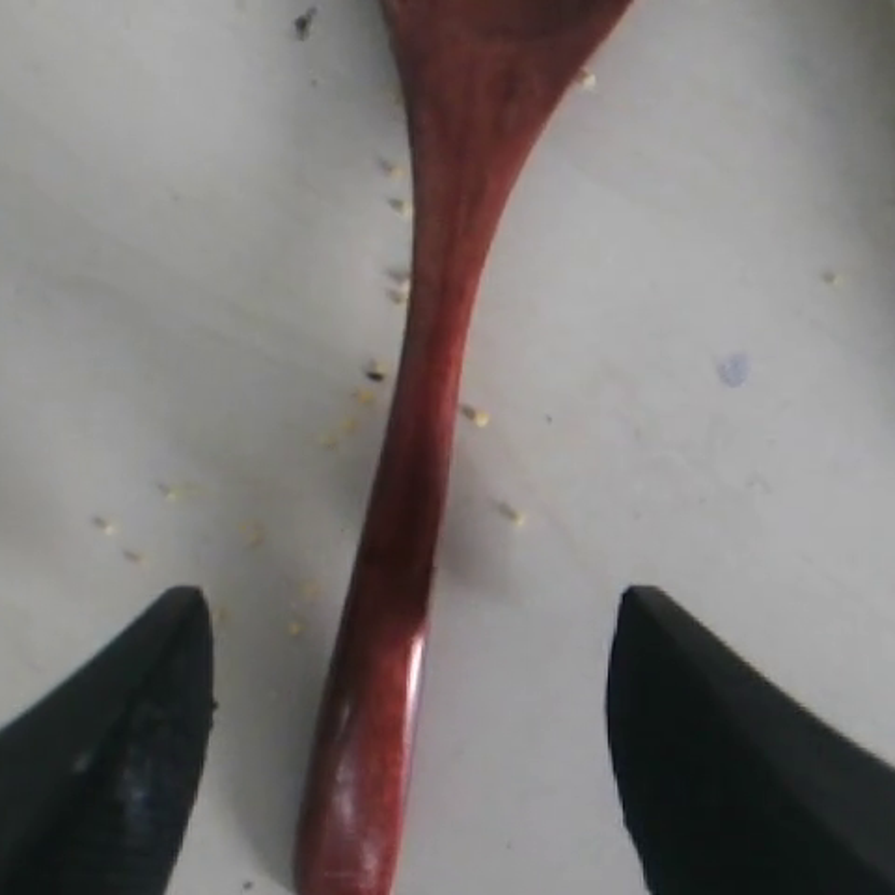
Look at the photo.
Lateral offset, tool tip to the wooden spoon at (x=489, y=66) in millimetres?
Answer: Right by 10 millimeters.
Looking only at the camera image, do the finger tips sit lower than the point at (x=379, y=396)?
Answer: Yes.
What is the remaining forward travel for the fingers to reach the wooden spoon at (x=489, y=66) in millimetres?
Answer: 27 millimeters.
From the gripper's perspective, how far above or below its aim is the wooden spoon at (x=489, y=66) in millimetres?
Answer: Up by 72 millimeters.
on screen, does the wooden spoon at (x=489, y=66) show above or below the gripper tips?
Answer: Above.
